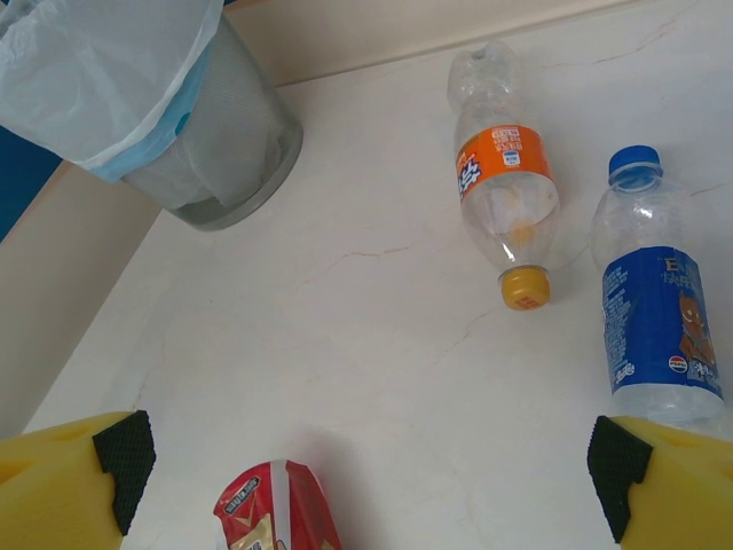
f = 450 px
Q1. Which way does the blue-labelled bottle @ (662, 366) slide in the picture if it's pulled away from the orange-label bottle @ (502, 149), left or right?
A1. right

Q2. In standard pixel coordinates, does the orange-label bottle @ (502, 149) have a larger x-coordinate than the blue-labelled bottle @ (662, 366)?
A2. no

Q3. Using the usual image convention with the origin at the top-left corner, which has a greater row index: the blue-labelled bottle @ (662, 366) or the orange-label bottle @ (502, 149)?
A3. the blue-labelled bottle

